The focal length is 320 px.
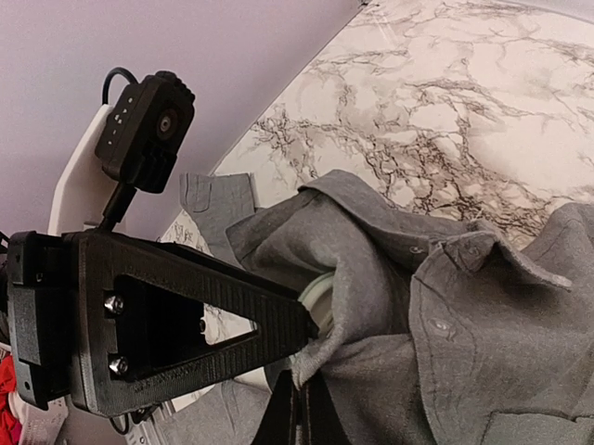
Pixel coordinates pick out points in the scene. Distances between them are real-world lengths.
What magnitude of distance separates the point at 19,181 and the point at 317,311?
0.542m

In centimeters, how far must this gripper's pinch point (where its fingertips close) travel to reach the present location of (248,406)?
23.1

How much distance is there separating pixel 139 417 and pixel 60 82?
0.495 m

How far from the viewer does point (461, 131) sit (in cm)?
27.9

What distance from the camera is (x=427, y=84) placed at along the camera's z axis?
327 mm

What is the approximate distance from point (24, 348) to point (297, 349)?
0.094 m

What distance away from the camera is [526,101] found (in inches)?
9.63

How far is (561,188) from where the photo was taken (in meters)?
0.200

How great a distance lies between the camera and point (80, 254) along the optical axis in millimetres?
90

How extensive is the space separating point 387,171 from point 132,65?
15.78 inches

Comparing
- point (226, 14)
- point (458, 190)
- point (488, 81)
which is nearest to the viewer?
point (458, 190)

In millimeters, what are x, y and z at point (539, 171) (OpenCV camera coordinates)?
(217, -42, 217)

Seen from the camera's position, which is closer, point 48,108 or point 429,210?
point 429,210

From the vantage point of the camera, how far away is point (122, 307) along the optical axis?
96 millimetres

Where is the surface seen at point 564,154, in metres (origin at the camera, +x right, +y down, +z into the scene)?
(0.243, -0.058, 0.206)

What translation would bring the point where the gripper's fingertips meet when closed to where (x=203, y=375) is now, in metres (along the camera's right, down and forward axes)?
(-0.029, -0.001, 0.000)

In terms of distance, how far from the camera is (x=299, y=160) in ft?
1.294

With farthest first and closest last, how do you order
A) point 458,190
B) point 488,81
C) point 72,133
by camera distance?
1. point 72,133
2. point 488,81
3. point 458,190

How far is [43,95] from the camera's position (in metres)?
0.354

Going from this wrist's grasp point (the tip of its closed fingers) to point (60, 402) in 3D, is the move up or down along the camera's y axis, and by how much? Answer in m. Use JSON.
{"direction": "down", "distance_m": 0.343}

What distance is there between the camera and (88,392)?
83 millimetres

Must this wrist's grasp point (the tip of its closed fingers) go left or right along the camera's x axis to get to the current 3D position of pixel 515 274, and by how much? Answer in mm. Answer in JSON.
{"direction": "right", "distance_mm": 124}

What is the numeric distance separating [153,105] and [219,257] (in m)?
0.293

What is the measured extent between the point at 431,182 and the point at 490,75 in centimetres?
15.3

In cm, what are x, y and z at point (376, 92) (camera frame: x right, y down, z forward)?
(10.8, -16.0, 36.9)

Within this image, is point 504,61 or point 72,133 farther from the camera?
point 72,133

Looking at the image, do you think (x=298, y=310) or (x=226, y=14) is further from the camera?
(x=226, y=14)
